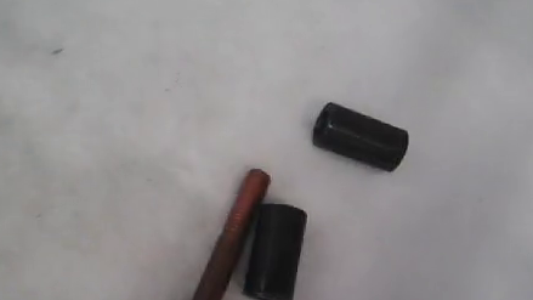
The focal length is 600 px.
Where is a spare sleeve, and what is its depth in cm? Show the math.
Location: (359, 137)
Edges: (316, 121), (405, 154)
Apparent span = sqrt((405 - 316)^2 + (154 - 121)^2) = 95 px
Physical span: about 3.5 cm
Distance from the camera = focal length * physical span / apparent span = 600 * 3.5 / 95 = 22.1 cm
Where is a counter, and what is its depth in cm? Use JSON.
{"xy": [32, 143], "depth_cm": 18.3}
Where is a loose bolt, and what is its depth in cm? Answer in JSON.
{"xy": [220, 271], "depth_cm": 19.4}
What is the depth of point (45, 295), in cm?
18.0
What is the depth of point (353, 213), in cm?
21.3
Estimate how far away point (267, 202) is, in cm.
20.4
